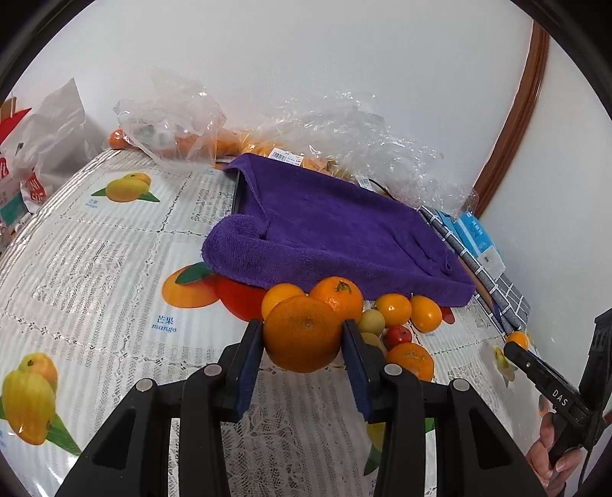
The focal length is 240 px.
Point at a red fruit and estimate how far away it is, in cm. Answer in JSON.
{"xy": [396, 335], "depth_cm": 17.5}
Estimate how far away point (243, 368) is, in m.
0.076
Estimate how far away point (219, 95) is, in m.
0.351
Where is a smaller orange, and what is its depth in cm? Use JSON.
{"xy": [281, 292], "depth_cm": 15.2}
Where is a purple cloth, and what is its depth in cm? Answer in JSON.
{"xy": [305, 226], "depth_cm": 26.9}
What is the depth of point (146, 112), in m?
0.201
